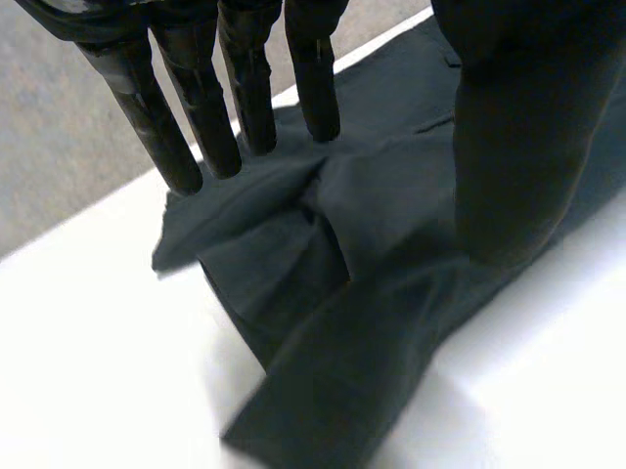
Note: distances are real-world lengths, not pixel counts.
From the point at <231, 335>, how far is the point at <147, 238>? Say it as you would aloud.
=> two hundred twenty-three millimetres
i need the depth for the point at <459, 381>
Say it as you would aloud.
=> two hundred ninety-nine millimetres
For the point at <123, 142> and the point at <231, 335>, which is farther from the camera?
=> the point at <123, 142>
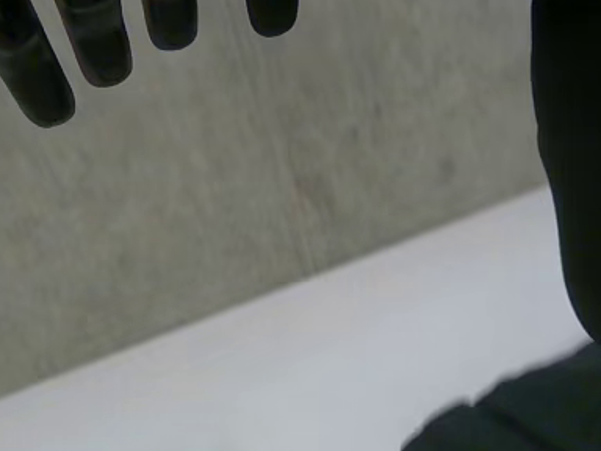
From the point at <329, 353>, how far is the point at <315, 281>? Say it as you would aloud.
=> one hundred fifty-six millimetres
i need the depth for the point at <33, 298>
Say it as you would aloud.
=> six hundred fifty-eight millimetres
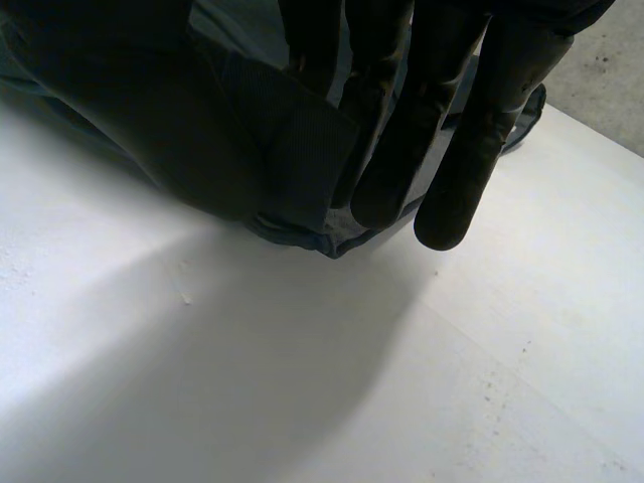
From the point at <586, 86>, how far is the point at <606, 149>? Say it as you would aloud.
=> one hundred one millimetres
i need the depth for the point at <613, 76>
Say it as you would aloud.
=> five hundred twenty-two millimetres
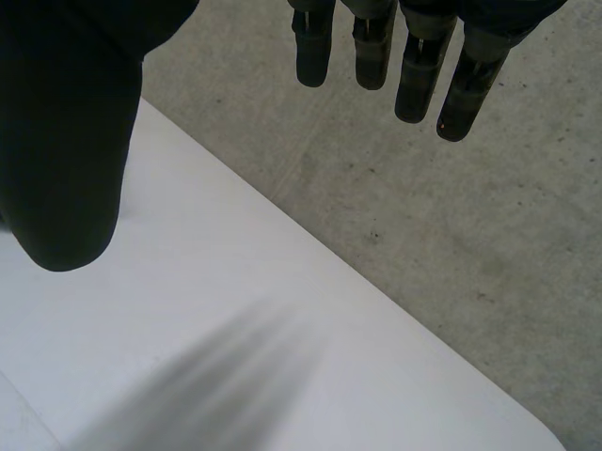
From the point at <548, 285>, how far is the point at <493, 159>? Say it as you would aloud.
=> two hundred seventeen millimetres
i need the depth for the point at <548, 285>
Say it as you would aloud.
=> five hundred seventy-eight millimetres
